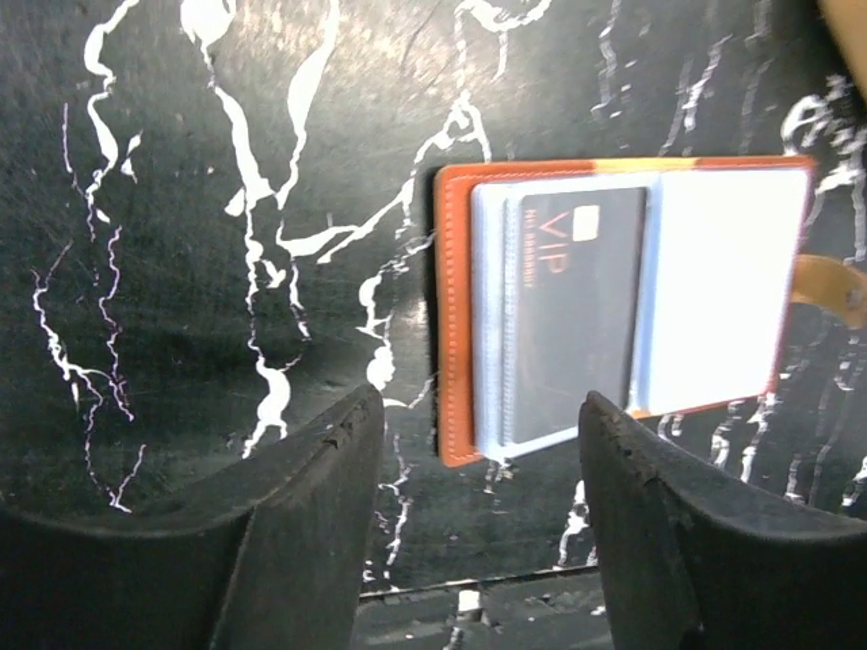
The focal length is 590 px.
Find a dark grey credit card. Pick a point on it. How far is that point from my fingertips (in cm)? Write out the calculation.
Where the fingertips would meet: at (478, 400), depth ≈ 14.9 cm
Dark grey credit card: at (580, 226), depth ≈ 18.9 cm
Ahead = object depth − fingertip depth = 18.9 − 14.9 = 4.0 cm
Right of the fingertips ≈ 3.2 cm
Down from the fingertips ≈ -5.1 cm
Distance = √(ahead² + right² + down²) = √(4.0² + 3.2² + (-5.1)²) = 7.2 cm
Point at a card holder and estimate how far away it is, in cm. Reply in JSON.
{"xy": [476, 298], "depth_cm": 18.6}
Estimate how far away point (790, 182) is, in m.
0.22
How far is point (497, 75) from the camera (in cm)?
17.8
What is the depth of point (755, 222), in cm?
22.3
